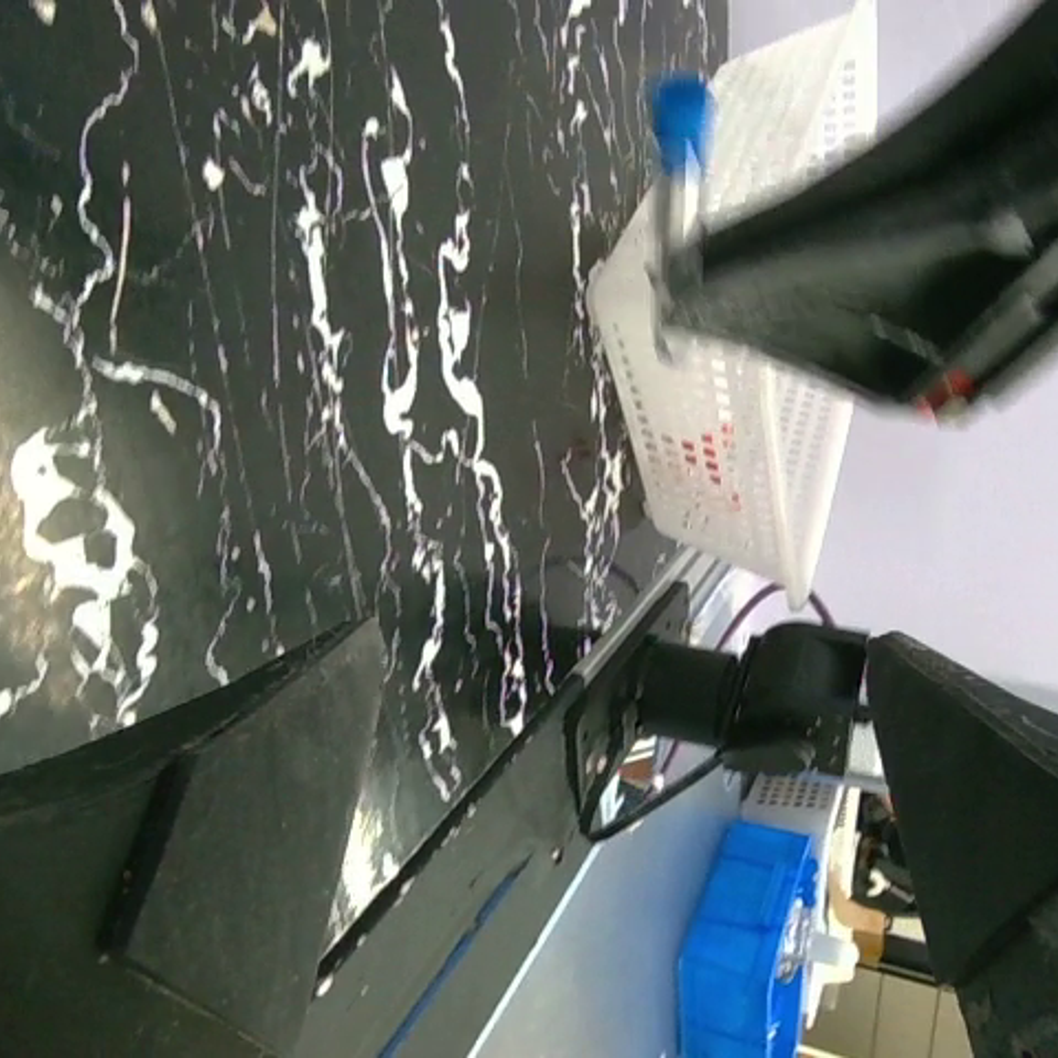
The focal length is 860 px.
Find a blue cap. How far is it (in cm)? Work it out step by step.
Position in the image: (682, 100)
Opposite edges: (653, 123), (708, 123)
Span in pixels = 708 − 653 = 55 px
True span ≈ 1.2 cm
Depth = focal length × true span / span in pixels = 860 × 1.2 / 55 = 18.8 cm
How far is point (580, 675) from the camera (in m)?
0.494
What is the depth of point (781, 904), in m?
0.796
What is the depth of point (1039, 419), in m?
0.711
